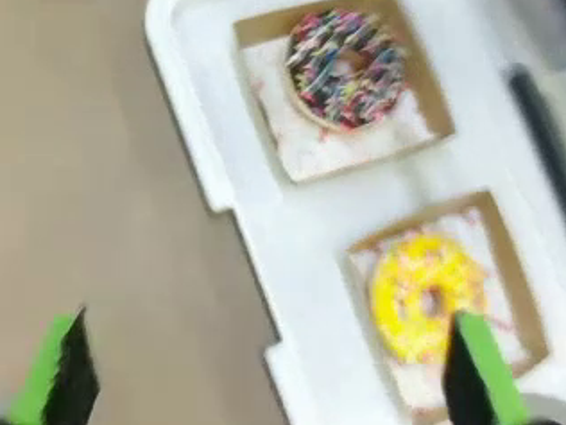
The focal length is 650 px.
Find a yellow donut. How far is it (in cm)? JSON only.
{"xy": [427, 278], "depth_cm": 43.7}
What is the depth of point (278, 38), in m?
0.492
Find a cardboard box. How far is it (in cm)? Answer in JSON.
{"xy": [371, 144], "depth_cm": 48.6}
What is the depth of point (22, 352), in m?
0.408
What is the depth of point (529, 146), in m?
0.519
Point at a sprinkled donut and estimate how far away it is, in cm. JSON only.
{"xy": [344, 61], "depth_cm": 47.1}
